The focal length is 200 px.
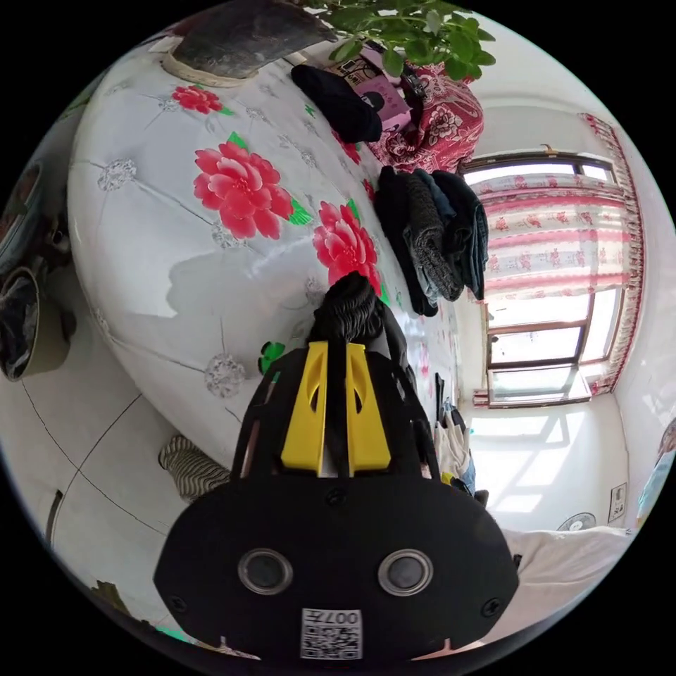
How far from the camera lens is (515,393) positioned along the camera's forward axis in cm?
209.1

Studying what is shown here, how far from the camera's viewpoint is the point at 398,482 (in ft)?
0.160

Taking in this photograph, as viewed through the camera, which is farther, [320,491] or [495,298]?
[495,298]

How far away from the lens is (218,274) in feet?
0.481

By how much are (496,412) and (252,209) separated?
3243 millimetres

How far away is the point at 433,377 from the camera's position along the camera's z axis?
971 millimetres

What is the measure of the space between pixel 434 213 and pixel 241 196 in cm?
47.8

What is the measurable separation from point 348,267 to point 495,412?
3.069 meters

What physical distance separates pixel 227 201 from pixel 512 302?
8.460 ft

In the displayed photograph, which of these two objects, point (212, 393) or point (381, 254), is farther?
point (381, 254)

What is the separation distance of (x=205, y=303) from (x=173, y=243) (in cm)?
5.8

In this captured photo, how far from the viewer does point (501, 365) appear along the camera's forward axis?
210.2 centimetres

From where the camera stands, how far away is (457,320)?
2125mm

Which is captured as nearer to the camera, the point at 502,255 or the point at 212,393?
the point at 212,393

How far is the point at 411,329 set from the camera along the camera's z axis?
65.2 cm

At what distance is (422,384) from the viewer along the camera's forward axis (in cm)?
75.1

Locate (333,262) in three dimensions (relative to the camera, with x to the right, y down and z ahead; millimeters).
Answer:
(-11, -128, 297)

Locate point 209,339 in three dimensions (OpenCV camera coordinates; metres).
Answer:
(-0.105, -0.003, 0.139)

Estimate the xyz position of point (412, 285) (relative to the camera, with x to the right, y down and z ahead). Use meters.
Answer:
(0.250, -0.200, 0.644)

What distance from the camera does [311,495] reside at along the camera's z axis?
0.151 ft

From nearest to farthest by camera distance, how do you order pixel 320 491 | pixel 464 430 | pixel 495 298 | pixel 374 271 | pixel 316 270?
1. pixel 320 491
2. pixel 316 270
3. pixel 374 271
4. pixel 464 430
5. pixel 495 298

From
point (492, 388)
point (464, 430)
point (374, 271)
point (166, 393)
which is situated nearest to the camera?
point (166, 393)

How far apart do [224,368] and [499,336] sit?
2.817 m
